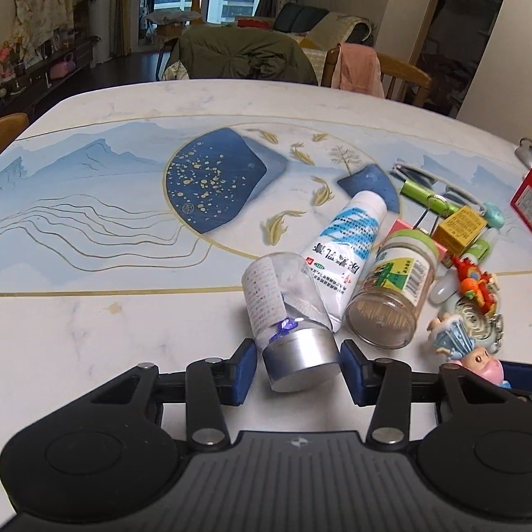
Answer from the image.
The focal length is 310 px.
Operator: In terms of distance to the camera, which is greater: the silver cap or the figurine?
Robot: Given the silver cap and the figurine, the farther one from the lens is the figurine.
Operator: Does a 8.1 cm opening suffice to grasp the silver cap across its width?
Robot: yes
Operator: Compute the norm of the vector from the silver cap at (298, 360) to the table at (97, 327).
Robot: In the real scene, the silver cap and the table are separated by 13.5 cm, point to point.
